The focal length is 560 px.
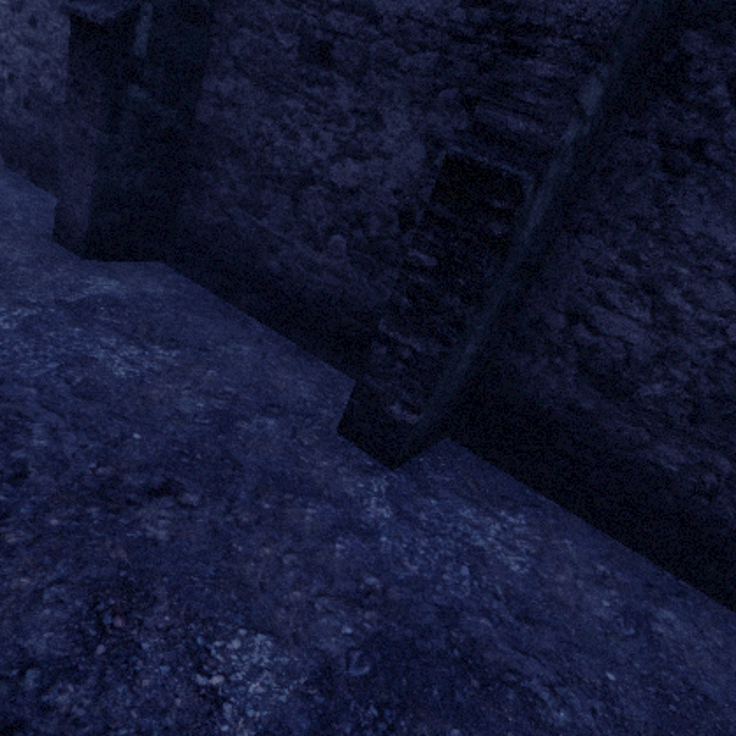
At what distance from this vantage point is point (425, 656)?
2867 millimetres

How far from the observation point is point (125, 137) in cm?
607

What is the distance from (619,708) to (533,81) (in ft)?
12.3

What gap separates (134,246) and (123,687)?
18.8ft

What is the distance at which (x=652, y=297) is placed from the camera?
464 cm

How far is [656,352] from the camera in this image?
15.3ft

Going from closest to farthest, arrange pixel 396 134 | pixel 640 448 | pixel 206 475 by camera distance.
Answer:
pixel 206 475 → pixel 640 448 → pixel 396 134

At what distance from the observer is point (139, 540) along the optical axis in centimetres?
282

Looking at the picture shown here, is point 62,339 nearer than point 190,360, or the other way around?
point 62,339

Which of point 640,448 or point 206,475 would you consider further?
point 640,448

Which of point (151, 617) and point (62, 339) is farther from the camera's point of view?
point (62, 339)

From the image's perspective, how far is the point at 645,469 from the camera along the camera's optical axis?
4780mm

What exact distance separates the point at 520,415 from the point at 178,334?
331 cm

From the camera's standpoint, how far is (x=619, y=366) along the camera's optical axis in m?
4.80

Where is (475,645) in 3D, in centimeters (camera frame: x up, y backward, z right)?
(-159, -309, 60)

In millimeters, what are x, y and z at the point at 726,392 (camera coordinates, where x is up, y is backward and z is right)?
(-228, -4472, 2629)

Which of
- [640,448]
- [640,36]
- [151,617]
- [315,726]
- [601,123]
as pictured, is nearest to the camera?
[315,726]

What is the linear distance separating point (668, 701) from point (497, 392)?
271 cm

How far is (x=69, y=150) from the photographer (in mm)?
6050

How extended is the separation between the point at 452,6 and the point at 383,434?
3.57 meters

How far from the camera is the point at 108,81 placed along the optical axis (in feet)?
18.6

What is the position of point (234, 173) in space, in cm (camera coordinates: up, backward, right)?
(211, -645, -153)

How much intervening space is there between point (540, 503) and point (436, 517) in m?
1.33
